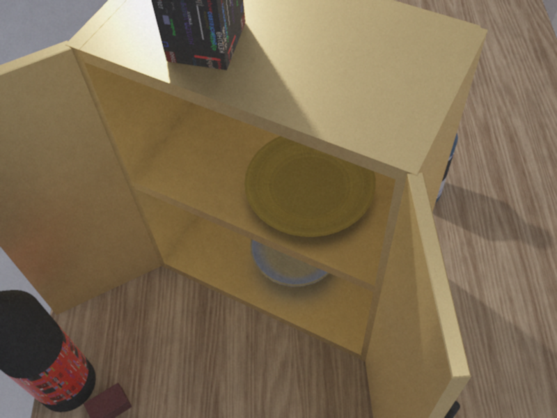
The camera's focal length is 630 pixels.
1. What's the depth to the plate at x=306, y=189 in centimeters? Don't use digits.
eighty-three centimetres
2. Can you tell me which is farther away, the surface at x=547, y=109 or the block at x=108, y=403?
the surface at x=547, y=109
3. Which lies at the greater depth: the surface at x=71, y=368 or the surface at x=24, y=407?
the surface at x=24, y=407
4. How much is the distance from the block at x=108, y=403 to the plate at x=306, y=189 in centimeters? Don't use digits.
forty-three centimetres
